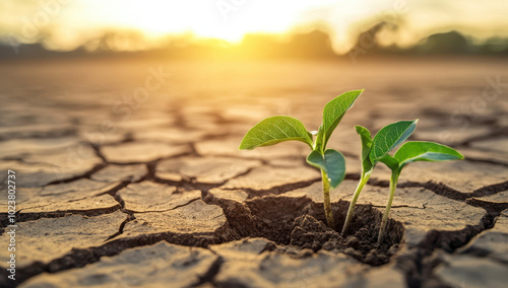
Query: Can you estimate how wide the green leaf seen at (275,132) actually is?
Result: Roughly 0.018 meters.
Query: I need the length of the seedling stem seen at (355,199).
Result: around 0.047 meters
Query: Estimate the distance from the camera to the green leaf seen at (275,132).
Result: Close to 0.380 meters.
